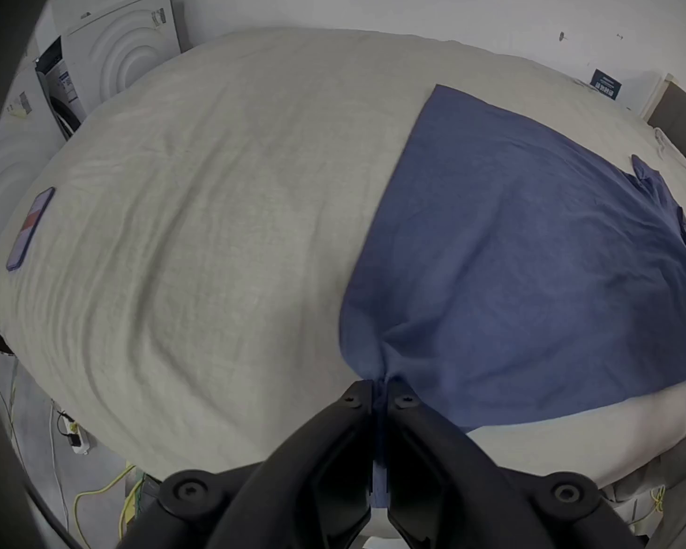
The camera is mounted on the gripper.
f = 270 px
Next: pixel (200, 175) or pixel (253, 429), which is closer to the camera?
pixel (253, 429)
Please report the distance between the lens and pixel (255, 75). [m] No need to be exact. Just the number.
0.39
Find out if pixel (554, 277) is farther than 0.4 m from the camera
no
